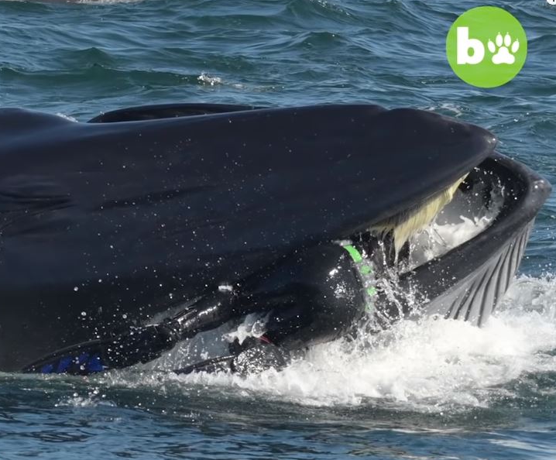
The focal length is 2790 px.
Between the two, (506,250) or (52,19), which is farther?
(52,19)

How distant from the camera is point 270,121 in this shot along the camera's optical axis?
14.5 m

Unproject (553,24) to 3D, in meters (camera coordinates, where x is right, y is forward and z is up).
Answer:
(5.15, 52.20, 3.84)

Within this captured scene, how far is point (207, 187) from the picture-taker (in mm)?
14163

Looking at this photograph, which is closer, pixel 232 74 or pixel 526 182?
pixel 526 182

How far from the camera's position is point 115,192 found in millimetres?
14170

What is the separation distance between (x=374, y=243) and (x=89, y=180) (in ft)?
4.97

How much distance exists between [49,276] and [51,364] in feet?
1.58

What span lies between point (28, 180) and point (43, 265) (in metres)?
0.50

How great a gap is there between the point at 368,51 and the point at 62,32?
16.2 feet

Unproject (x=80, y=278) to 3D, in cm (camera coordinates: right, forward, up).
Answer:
(-99, 1399, -24)

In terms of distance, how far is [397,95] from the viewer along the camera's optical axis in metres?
38.4

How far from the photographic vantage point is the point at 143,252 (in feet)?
46.2

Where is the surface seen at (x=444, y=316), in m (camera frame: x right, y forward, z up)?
(0.93, 15.69, -0.49)

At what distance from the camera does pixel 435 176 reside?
14213 mm

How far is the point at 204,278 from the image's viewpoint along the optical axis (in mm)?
14147

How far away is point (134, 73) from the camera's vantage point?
131 ft

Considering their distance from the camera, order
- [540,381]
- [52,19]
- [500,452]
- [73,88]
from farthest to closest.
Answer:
[52,19] → [73,88] → [540,381] → [500,452]

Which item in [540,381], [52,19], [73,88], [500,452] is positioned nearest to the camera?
[500,452]

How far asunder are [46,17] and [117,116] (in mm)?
31226

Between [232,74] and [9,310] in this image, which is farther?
[232,74]

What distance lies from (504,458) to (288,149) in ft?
6.86

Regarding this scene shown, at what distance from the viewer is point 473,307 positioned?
1603 centimetres
